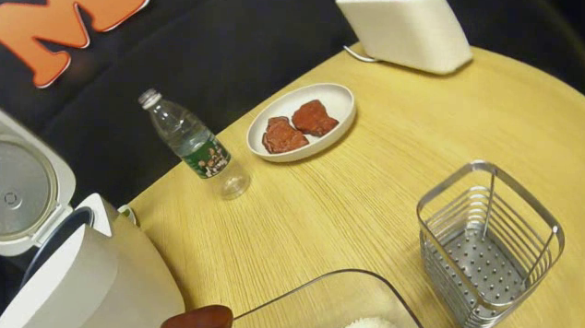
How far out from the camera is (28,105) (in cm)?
49.3

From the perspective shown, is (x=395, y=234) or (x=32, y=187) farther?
(x=32, y=187)

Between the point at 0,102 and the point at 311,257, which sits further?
the point at 0,102

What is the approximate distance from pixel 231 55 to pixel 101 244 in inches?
22.77

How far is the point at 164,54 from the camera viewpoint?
0.588 metres

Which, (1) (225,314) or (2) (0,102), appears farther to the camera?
(2) (0,102)

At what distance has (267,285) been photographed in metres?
0.292

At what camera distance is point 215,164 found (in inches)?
16.00

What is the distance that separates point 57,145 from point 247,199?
54.3 centimetres

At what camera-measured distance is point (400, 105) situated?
41.8 cm

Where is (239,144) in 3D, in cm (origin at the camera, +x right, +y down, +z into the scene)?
(-10.1, -4.4, 57.4)

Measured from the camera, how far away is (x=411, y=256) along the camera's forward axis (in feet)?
0.805

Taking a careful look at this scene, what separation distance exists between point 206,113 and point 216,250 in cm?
43.3

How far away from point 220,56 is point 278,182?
0.403 metres

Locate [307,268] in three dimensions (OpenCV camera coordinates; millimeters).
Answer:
(20, 117, 288)

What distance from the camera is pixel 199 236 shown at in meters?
0.412

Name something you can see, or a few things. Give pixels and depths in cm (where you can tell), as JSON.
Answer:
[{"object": "rice cooker", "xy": [90, 303], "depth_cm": 17.5}, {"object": "water bottle", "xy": [192, 147]}, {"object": "wooden table", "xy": [376, 199], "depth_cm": 31.6}, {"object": "wire chopstick holder", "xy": [485, 245]}]

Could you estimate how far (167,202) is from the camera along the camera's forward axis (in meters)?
0.550
